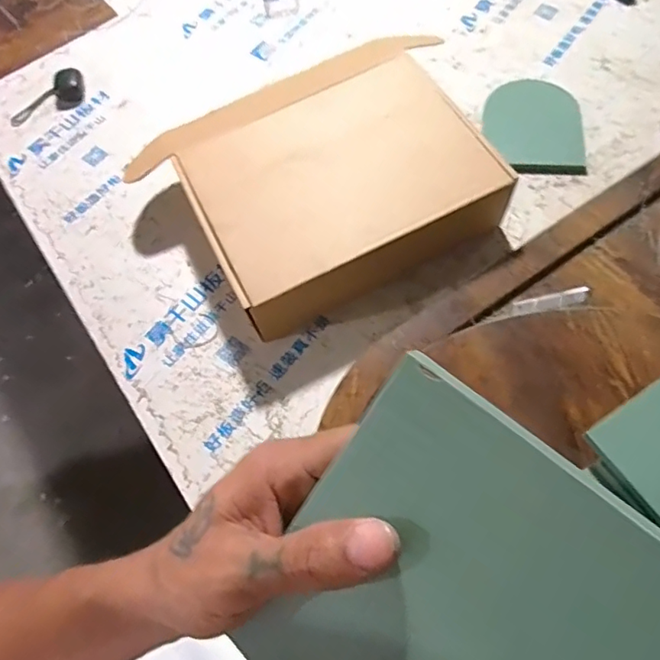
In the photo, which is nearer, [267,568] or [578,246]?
[267,568]

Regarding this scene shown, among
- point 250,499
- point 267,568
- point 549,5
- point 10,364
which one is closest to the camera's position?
point 267,568

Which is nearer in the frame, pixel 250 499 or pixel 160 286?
pixel 250 499

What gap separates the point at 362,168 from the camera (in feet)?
2.28

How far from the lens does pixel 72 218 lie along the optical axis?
843 mm

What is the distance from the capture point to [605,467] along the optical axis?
438 millimetres

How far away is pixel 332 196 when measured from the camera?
0.68 metres

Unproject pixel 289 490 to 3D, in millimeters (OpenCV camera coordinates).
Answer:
(-16, 64, 213)

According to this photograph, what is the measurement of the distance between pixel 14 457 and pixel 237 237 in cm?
131.5

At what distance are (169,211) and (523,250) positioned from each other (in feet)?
1.73

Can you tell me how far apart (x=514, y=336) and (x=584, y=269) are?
0.16m

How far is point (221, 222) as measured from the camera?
2.197ft

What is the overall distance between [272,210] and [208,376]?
23.5cm

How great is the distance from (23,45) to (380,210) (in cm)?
84.6

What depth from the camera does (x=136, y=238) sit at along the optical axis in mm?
809

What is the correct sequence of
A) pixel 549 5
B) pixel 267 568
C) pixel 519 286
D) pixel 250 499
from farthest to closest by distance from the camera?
pixel 549 5 → pixel 519 286 → pixel 250 499 → pixel 267 568

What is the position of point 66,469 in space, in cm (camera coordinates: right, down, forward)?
(-76.6, 40.5, 153.3)

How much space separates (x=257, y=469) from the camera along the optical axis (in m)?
0.22

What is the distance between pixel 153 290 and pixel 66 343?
1.07 metres

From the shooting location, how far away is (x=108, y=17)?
1.04m

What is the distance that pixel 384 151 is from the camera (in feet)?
2.32

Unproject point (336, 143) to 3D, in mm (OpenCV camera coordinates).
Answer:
(9, -253, 715)

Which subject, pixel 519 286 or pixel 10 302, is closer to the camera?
pixel 519 286
